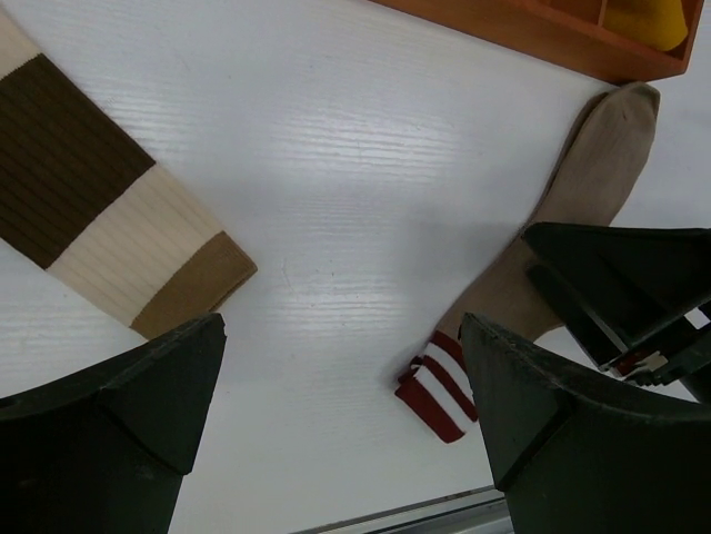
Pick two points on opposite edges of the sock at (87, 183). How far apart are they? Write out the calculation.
Real span ≈ 7.6 cm
Edge pixels: (21, 253), (130, 139)
Span in pixels = √((130 - 21)² + (253 - 139)²) = 158 px
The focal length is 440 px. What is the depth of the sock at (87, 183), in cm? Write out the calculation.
Depth = focal length · real span / span in pixels = 440 · 7.6 / 158 = 21.2 cm
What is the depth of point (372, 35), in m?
0.254
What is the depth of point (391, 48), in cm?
26.0
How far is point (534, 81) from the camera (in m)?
0.304
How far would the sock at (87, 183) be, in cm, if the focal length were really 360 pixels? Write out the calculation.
Depth = focal length · real span / span in pixels = 360 · 7.6 / 158 = 17.3 cm
